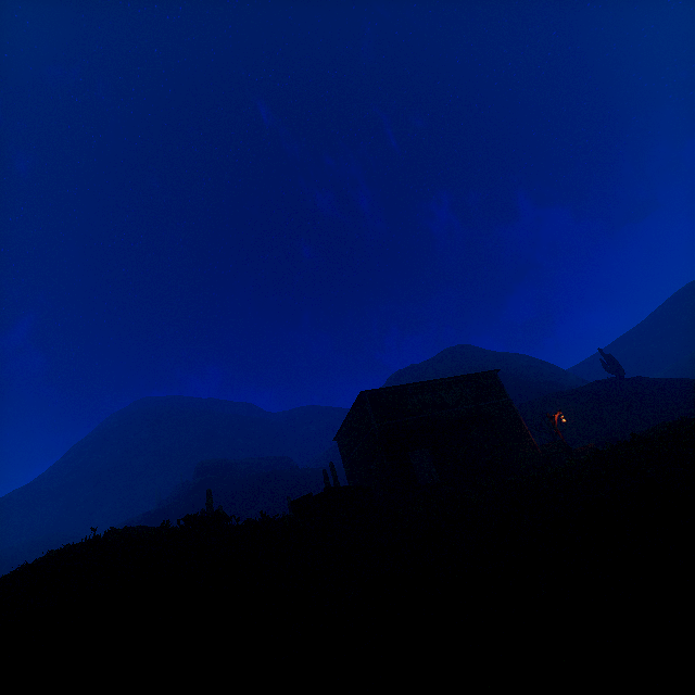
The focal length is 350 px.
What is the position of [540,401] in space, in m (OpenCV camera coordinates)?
(21.36, 5.96, 38.50)

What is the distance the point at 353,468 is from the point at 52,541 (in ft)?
202

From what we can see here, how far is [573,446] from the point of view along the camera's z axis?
29.5 metres

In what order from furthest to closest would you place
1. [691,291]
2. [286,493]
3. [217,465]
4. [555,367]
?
[691,291] → [555,367] → [217,465] → [286,493]

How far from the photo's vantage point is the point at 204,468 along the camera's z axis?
56.7 metres

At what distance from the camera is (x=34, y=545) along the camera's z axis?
2152 inches

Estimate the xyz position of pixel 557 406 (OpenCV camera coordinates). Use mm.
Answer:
(21996, 6195, 36375)

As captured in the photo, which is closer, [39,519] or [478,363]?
[478,363]

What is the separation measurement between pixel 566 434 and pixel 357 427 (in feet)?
77.6

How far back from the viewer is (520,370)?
5678 cm

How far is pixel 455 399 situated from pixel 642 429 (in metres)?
17.4

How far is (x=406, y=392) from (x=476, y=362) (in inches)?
1873

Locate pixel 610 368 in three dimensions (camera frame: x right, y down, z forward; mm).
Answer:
(30336, 2439, 40031)

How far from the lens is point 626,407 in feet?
107

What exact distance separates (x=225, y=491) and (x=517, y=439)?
40.5m

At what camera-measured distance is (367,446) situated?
21.2 m

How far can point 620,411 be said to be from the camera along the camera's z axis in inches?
1280

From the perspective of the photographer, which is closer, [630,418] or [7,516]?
[630,418]

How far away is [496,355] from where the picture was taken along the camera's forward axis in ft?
210

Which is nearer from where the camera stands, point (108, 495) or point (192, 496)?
point (192, 496)

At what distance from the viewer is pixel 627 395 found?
1342 inches

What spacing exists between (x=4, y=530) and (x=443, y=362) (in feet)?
302

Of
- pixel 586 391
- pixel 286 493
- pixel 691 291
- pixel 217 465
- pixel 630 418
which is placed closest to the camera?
pixel 630 418
